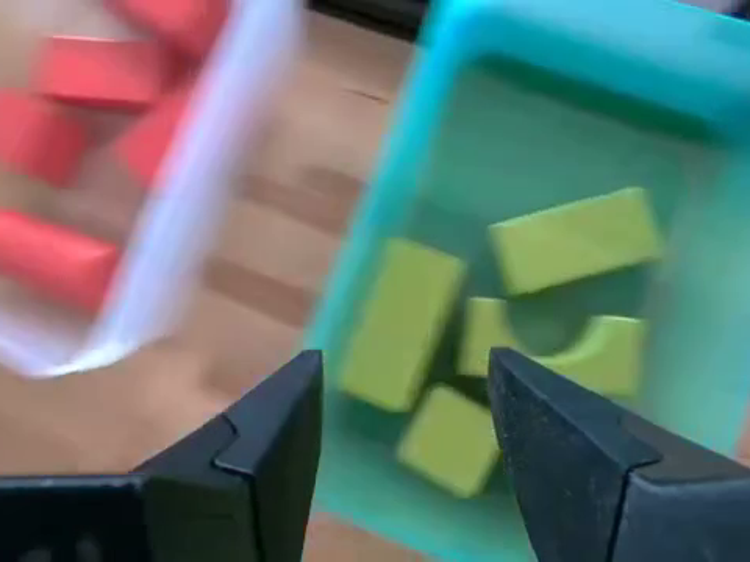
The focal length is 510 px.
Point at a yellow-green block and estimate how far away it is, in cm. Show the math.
Location: (564, 236)
Edges: (500, 261), (653, 219)
Size in pixels = sqrt((653 - 500)**2 + (261 - 219)**2) = 159 px
True size ~ 6.0 cm
Distance = focal length * true size / size in pixels = 510 * 6.0 / 159 = 19.2 cm
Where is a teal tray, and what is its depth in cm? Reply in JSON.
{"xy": [542, 127], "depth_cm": 22.4}
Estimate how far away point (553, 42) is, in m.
0.197
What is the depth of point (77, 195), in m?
0.241
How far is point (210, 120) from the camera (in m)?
0.177
